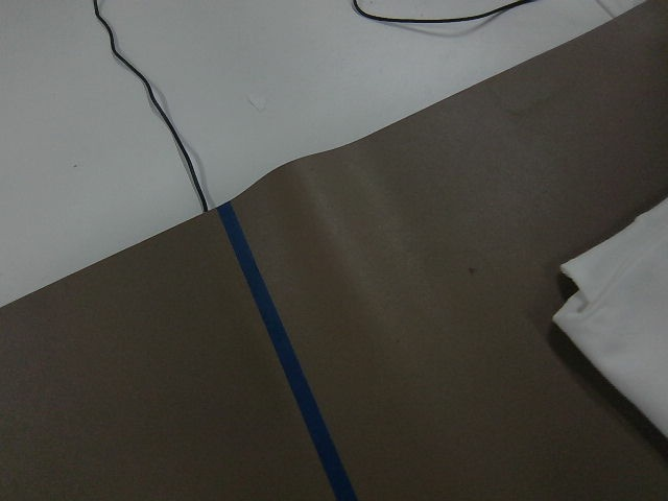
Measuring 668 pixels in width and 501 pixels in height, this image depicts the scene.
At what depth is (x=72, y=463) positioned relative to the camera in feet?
0.91

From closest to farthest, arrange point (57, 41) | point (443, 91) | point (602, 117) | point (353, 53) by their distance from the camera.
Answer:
point (602, 117), point (443, 91), point (353, 53), point (57, 41)

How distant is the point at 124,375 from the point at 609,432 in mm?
271

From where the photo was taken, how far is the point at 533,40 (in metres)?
0.47

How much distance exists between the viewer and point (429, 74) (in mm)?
470

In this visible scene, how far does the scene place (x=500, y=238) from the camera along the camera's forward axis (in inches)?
11.60

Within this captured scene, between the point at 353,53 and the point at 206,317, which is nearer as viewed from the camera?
the point at 206,317

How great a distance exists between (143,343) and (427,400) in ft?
0.56

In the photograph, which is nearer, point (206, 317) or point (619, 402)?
point (619, 402)

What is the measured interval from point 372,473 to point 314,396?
50 mm

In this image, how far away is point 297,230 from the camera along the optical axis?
31.1cm

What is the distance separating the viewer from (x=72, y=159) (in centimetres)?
48.2

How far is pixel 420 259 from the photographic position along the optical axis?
296mm

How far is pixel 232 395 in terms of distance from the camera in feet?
0.92

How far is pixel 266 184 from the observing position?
32.3 cm

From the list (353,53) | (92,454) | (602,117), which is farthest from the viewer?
(353,53)

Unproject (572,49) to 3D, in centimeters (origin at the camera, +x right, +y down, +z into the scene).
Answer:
(16.5, -14.2, 33.6)

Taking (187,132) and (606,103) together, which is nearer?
(606,103)

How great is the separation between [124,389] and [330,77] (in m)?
0.34

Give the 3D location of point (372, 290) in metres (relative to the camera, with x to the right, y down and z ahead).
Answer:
(0.023, 0.022, 0.292)

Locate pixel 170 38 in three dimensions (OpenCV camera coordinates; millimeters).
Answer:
(-179, -235, 529)

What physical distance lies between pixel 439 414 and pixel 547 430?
5.5 centimetres

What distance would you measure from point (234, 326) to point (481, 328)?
5.73 inches
